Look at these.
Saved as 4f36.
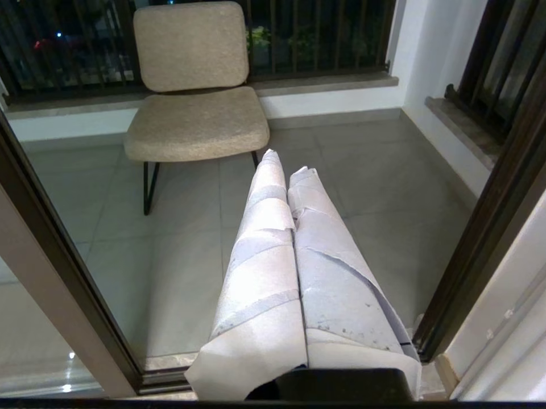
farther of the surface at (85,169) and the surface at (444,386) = surface at (85,169)
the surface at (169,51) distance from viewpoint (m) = 1.76
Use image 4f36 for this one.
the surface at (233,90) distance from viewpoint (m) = 1.87
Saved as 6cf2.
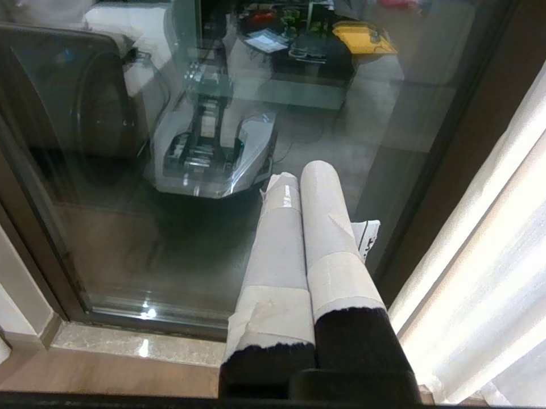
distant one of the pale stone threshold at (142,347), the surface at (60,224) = pale stone threshold at (142,347)
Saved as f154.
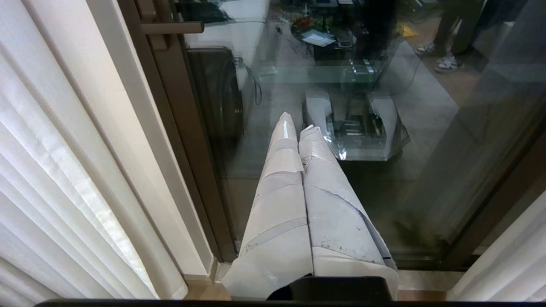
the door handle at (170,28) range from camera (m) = 0.46
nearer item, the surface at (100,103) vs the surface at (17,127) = surface at (17,127)
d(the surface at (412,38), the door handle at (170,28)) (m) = 0.46
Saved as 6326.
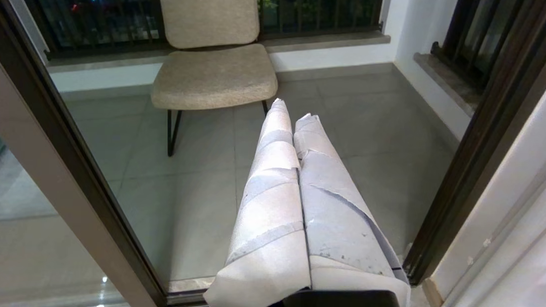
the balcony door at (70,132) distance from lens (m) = 0.61
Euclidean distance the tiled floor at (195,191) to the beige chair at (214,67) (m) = 0.66
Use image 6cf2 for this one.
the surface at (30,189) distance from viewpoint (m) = 0.81
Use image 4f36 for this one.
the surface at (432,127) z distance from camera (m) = 2.06
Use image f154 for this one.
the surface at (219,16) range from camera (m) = 0.53
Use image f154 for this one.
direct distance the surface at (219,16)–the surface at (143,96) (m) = 0.24
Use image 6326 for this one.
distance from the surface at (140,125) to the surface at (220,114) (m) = 0.50
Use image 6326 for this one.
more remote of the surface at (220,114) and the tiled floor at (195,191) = surface at (220,114)
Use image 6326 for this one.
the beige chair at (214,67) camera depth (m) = 1.70
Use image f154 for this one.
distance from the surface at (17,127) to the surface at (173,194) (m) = 0.39
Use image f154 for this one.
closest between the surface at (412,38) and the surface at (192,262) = surface at (412,38)
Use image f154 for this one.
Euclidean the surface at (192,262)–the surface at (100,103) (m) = 0.72
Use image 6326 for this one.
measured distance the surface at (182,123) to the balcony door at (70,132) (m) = 1.40
